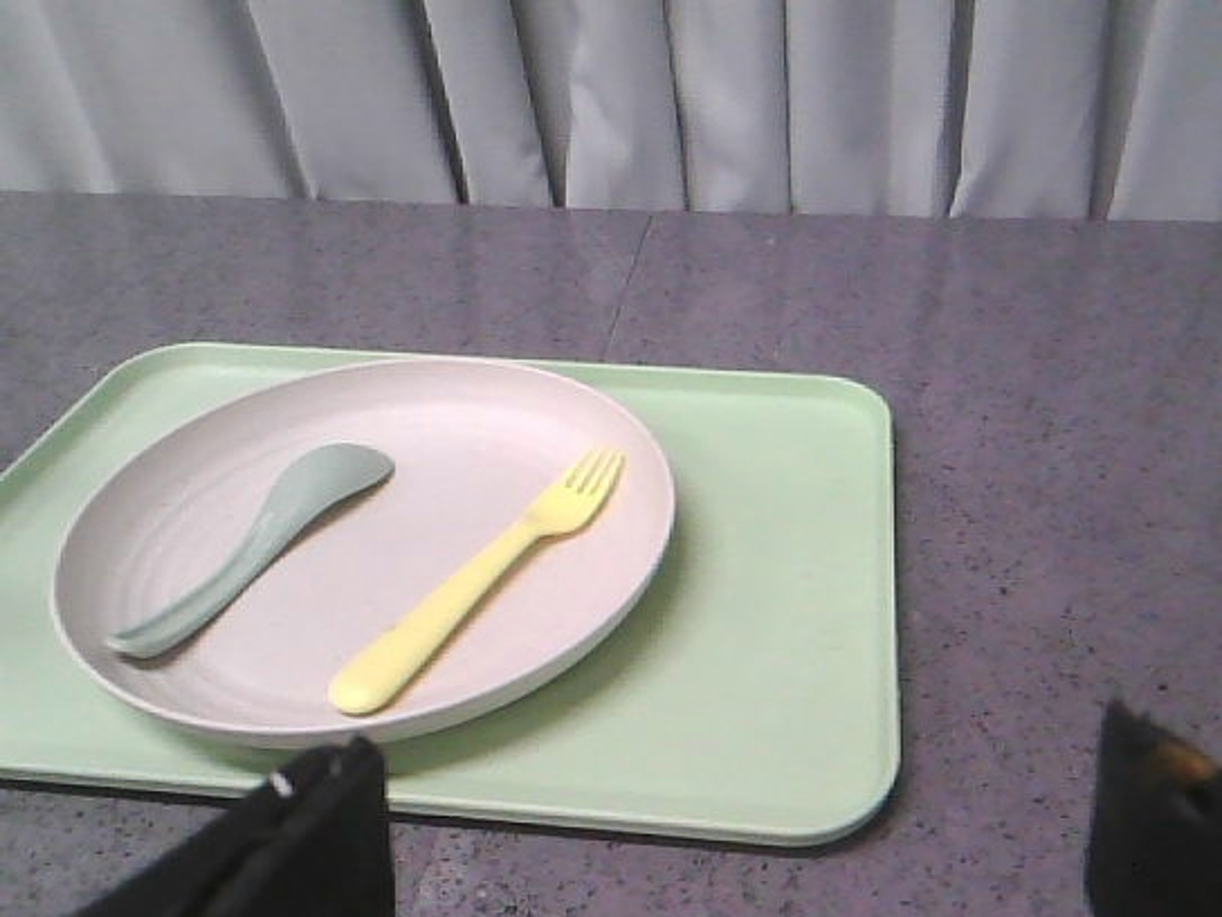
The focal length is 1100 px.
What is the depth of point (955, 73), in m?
0.692
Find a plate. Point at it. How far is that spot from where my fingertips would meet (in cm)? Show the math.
Where the fingertips would meet: at (739, 817), depth: about 11.7 cm
Plate: at (477, 432), depth: about 50.5 cm
Forward = object depth - fingertip depth = 50.5 - 11.7 = 38.8 cm
Right of the fingertips: about -11.0 cm
Down from the fingertips: about -6.9 cm
Total distance = sqrt(forward^2 + right^2 + down^2) = sqrt(38.8^2 + (-11.0)^2 + (-6.9)^2) = 40.9 cm
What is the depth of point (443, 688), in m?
0.386
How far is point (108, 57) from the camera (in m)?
0.717
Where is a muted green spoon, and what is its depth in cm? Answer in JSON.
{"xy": [331, 473], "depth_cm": 46.5}
